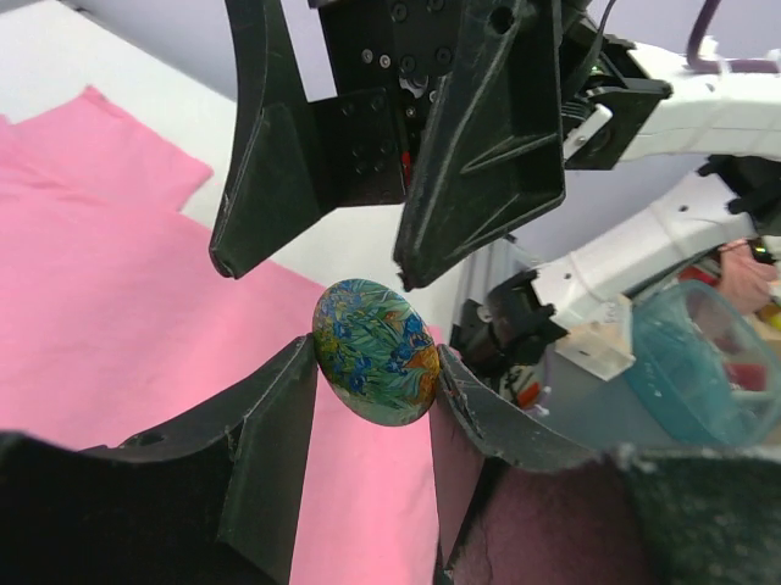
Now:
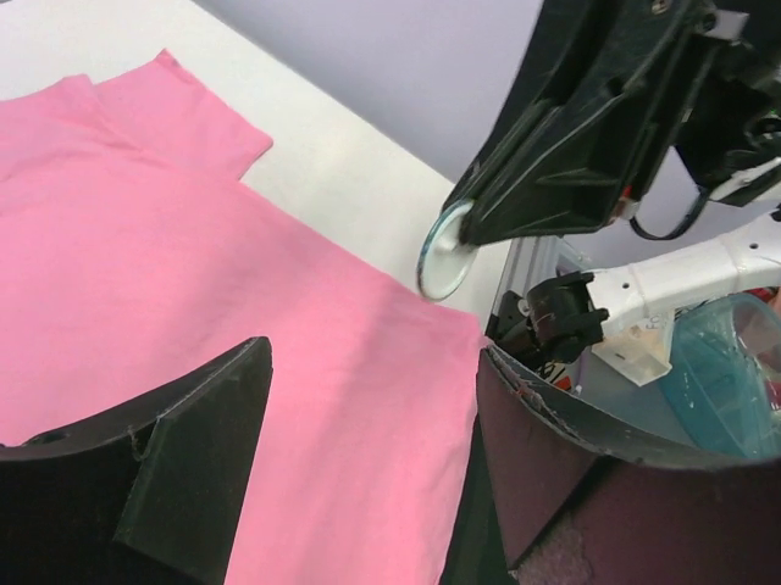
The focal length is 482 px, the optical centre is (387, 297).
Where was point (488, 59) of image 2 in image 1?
hidden
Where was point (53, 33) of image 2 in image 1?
out of view
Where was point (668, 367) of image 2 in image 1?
[631, 359]
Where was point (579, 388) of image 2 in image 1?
[547, 389]
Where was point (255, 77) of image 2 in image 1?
[190, 107]
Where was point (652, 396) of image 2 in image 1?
[619, 389]
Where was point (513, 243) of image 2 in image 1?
[467, 257]
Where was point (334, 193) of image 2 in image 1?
hidden
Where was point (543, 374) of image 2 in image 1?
[509, 380]
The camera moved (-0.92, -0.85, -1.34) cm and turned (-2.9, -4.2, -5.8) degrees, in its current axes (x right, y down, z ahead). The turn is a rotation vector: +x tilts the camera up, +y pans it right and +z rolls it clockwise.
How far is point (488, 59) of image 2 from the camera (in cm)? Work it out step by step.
Match in image 1: hidden, so can't triangulate
Depth by eye ≈ 67.5 cm
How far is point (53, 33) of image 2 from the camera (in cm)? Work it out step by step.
Match in image 1: out of view, so can't triangulate
Depth by eye ≈ 55.6 cm
